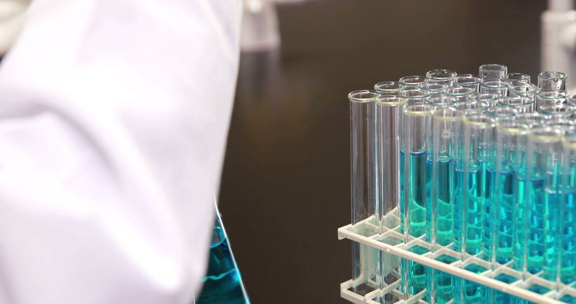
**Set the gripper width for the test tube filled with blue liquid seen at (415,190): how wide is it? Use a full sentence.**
The real width of the test tube filled with blue liquid seen at (415,190) is roughly 1.6 centimetres.

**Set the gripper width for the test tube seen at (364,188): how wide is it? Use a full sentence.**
The real width of the test tube seen at (364,188) is roughly 1.3 centimetres.

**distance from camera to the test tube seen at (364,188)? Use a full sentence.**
The distance between the lens and the test tube seen at (364,188) is 61.5 centimetres.

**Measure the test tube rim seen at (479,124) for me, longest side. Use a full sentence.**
Measured end to end, the test tube rim seen at (479,124) is approximately 1.9 centimetres.

